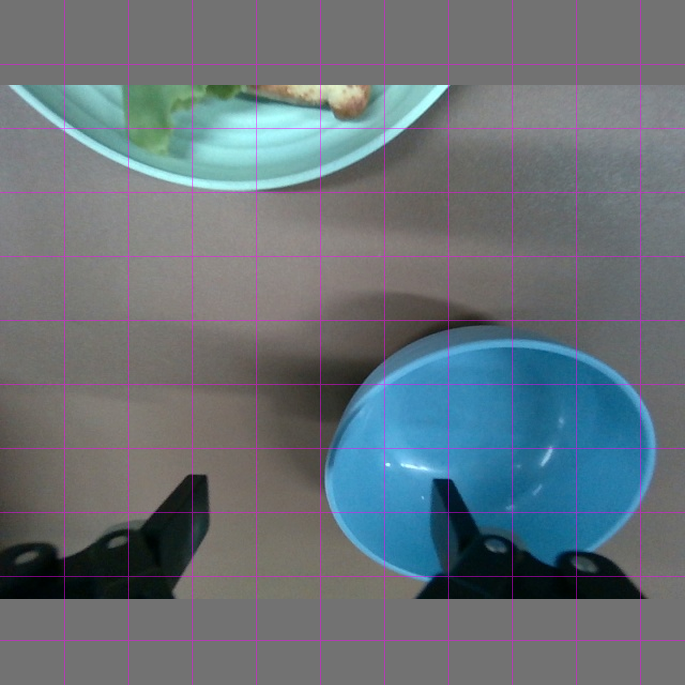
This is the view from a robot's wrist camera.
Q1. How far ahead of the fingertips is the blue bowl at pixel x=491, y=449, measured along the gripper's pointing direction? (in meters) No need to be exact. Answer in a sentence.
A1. The gripper's remaining advance to be level with the blue bowl at pixel x=491, y=449 is 0.06 m.

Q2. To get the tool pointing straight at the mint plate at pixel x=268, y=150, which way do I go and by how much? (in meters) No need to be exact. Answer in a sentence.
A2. Centering the claw on the mint plate at pixel x=268, y=150 means moving it 0.02 m left and 0.14 m up.

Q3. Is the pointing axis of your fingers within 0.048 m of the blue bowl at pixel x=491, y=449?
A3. No

